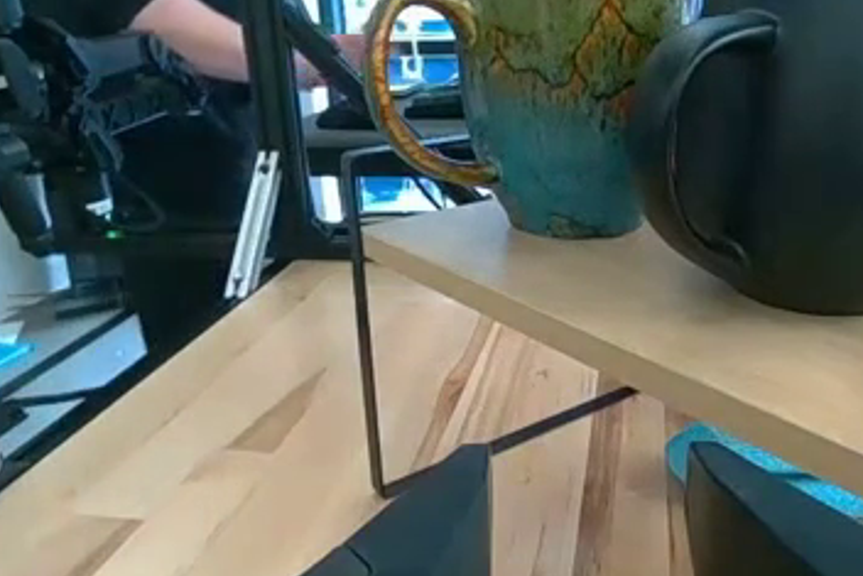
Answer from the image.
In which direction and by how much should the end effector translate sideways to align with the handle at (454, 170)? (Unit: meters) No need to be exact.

left by 0.04

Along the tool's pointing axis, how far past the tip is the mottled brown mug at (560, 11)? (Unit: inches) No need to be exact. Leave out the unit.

8

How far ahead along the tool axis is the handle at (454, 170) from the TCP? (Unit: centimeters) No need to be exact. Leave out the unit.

23

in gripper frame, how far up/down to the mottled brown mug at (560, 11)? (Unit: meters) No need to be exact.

up by 0.07

